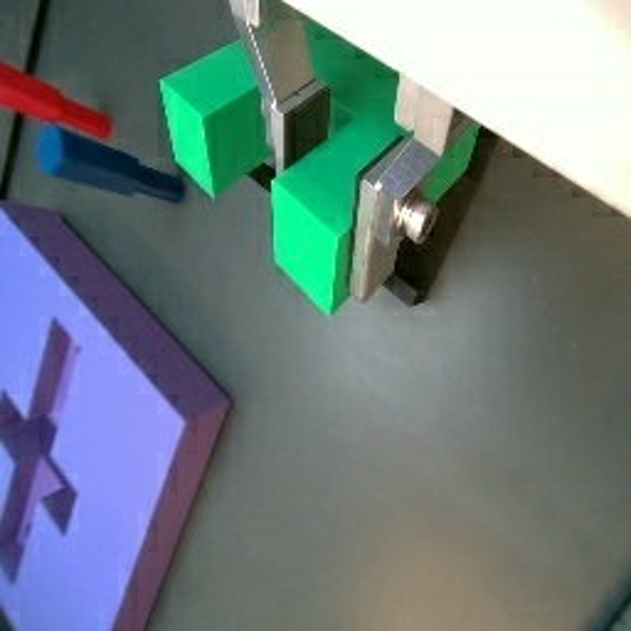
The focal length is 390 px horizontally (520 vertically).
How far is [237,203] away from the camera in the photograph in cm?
28.1

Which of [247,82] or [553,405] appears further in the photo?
[553,405]

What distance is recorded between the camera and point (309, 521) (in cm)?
26.9

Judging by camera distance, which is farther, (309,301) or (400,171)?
(309,301)

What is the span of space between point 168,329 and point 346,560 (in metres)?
0.19

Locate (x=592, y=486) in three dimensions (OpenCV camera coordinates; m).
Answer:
(0.150, 0.067, 0.201)

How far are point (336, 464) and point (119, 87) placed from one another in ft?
0.95

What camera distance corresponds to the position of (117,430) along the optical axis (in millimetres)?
265

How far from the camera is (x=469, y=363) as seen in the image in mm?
223

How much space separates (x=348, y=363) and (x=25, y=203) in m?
0.35

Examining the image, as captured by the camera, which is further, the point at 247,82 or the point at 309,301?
the point at 309,301

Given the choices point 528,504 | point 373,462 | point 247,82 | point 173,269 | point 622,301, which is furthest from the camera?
point 173,269

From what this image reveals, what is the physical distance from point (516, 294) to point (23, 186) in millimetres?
441

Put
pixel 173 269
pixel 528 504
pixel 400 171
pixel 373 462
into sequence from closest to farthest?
1. pixel 400 171
2. pixel 528 504
3. pixel 373 462
4. pixel 173 269

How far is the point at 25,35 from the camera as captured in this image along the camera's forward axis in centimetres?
35.2

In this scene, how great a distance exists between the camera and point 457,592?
0.23 m

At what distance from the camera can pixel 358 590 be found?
0.26m

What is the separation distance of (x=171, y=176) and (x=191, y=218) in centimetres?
2.7

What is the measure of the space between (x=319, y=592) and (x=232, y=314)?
6.32 inches

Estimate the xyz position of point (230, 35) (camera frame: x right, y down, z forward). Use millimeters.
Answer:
(-56, -154, 277)

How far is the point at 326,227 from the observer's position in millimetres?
131

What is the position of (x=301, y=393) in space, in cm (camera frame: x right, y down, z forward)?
(-0.4, 3.9, 26.7)

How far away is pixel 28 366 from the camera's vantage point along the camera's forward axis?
11.89 inches
